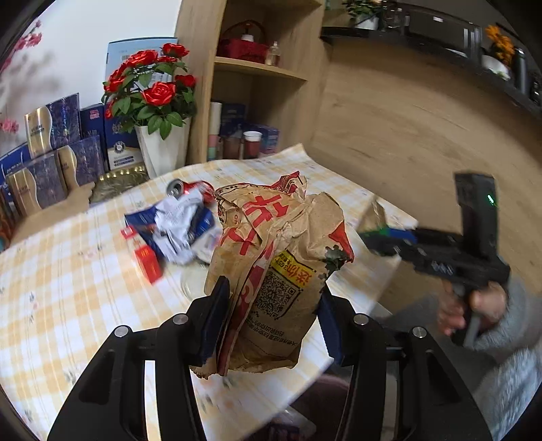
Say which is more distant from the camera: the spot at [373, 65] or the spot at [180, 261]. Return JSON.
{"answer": "spot at [373, 65]"}
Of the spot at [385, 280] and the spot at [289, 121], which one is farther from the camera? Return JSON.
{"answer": "spot at [289, 121]"}
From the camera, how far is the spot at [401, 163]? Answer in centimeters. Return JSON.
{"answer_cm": 63.7}
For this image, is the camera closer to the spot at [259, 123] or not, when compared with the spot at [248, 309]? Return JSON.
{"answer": false}
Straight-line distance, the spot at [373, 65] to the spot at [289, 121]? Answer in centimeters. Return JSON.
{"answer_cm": 44.6}
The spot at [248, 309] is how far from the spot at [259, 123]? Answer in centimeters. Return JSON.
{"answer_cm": 99.8}
